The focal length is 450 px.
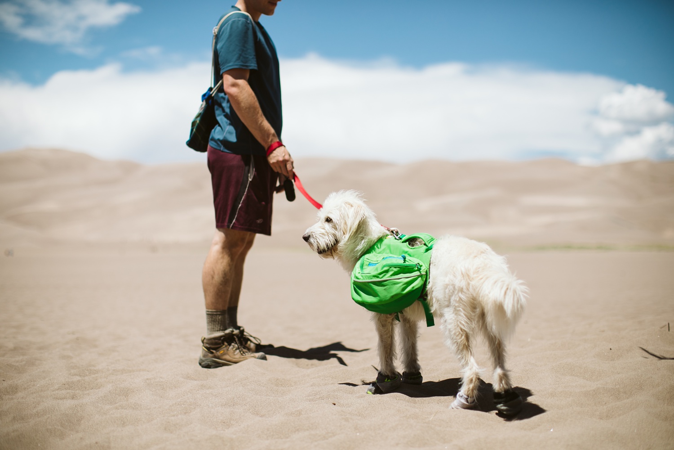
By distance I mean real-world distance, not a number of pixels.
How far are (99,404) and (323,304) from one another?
19.3ft

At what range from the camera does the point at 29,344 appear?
487 centimetres

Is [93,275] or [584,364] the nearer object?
[584,364]

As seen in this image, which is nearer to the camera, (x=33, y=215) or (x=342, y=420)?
(x=342, y=420)

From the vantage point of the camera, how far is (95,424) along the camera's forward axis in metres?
2.72

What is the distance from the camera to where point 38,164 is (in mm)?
76625

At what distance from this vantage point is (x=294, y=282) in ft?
42.7

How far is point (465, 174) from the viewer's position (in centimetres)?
6762

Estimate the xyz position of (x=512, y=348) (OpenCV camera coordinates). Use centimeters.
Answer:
(171, 121, 441)

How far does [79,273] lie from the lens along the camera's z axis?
1525cm

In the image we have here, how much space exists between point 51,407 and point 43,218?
182 ft

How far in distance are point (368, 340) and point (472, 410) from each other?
8.46 feet

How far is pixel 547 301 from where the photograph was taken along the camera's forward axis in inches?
324

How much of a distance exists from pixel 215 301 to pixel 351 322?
321cm

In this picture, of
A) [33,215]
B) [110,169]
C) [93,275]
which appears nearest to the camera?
[93,275]

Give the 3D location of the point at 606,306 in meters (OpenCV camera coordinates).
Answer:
(4.29, 1.29, 7.16)

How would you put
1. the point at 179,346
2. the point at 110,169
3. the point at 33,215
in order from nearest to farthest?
the point at 179,346, the point at 33,215, the point at 110,169

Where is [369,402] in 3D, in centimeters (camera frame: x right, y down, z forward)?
(21, 115, 292)

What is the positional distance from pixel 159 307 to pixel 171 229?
35.5 metres

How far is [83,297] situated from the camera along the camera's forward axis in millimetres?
9609

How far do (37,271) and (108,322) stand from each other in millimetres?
11662

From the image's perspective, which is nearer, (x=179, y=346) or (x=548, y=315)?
(x=179, y=346)

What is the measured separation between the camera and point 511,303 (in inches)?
102
